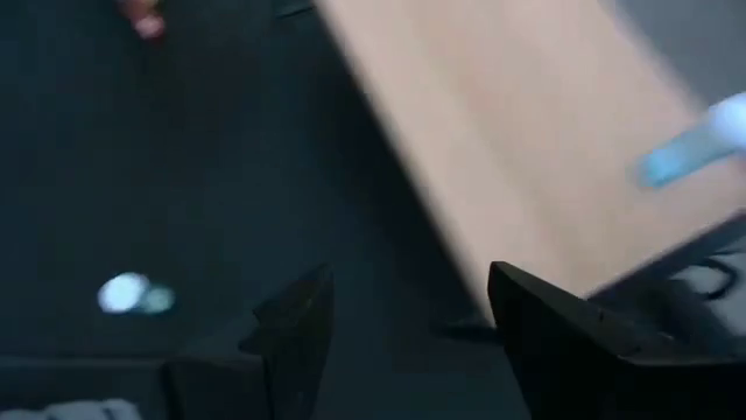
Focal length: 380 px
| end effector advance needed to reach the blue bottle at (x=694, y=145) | 110 mm |
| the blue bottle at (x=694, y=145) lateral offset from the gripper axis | Right by 165 mm |
